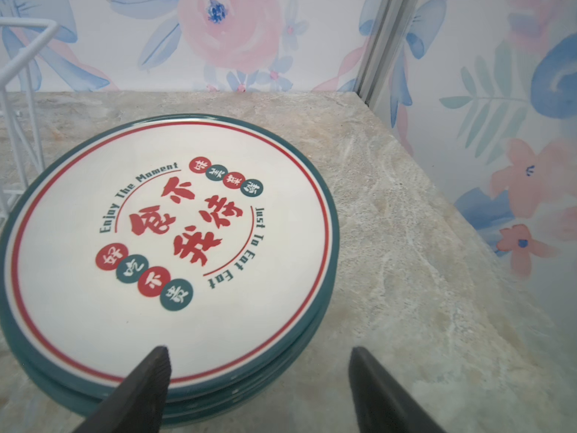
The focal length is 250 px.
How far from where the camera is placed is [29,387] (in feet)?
0.39

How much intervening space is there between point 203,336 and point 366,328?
0.373 feet

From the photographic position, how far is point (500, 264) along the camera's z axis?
24.1 cm

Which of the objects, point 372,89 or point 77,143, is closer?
point 77,143

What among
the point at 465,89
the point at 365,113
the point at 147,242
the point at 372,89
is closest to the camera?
the point at 147,242

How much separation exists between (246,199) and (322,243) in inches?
2.47

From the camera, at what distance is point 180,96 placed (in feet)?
1.10

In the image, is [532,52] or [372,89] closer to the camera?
[532,52]

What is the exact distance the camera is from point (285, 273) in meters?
0.15

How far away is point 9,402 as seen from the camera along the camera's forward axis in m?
0.11

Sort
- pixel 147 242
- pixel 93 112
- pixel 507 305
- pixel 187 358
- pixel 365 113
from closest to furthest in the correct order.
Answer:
pixel 187 358 < pixel 147 242 < pixel 507 305 < pixel 93 112 < pixel 365 113

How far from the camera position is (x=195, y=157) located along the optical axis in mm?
195

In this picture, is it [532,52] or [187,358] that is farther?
[532,52]

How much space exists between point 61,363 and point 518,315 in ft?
0.96

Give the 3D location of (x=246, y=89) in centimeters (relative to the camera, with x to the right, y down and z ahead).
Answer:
(-7.4, -20.0, 41.6)

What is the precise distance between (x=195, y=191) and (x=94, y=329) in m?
0.10

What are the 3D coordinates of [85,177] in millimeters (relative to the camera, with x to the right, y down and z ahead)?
(-147, -27, 165)

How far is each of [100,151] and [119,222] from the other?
0.06m

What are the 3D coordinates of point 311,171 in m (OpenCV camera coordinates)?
(0.016, -0.032, 0.196)

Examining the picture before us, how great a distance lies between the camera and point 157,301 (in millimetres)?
132

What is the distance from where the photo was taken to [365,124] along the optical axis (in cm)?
36.5

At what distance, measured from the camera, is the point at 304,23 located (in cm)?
37.8

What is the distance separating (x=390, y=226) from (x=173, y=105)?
0.30 meters
